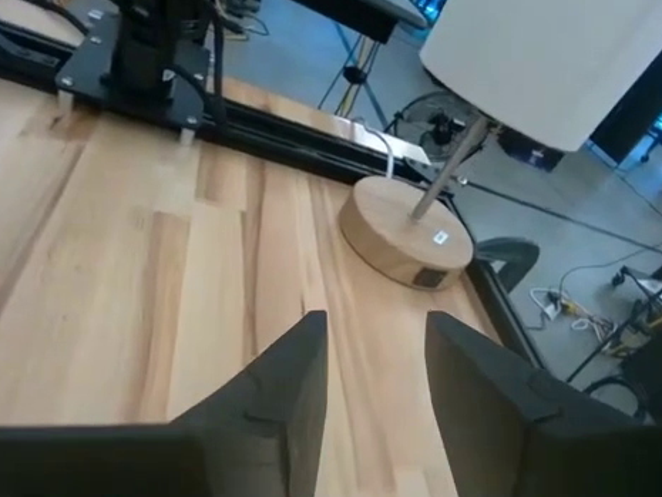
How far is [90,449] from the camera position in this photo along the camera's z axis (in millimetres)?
34

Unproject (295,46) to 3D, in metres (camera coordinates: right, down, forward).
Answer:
(-0.265, -1.528, 3.484)

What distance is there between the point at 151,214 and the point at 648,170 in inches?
223.73

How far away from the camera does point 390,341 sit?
37.0cm

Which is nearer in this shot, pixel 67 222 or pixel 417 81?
pixel 67 222

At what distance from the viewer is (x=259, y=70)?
2.86 metres

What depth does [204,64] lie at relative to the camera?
557 millimetres

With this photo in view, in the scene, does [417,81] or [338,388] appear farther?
[417,81]

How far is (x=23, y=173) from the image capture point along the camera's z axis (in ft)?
1.10

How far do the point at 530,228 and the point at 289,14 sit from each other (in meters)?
2.77

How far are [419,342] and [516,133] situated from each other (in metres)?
0.18

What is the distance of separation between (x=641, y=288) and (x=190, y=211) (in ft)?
10.05

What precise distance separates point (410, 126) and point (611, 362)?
1.62 m

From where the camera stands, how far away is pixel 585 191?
13.349 ft

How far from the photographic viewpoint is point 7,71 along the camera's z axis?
0.40 meters

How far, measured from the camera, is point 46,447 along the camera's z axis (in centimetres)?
3.4

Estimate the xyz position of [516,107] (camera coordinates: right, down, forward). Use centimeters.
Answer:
(13.2, -10.1, 32.6)

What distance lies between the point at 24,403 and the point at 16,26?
38.4cm

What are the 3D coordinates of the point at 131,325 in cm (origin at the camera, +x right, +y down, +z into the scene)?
(-12.1, 4.7, 28.2)

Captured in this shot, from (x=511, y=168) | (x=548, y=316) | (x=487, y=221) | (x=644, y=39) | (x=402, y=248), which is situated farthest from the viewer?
(x=511, y=168)

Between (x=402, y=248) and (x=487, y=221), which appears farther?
(x=487, y=221)

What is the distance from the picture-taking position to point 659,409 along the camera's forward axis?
1.87 metres

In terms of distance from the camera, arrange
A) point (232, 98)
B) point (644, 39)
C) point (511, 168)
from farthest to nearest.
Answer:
point (511, 168) → point (232, 98) → point (644, 39)
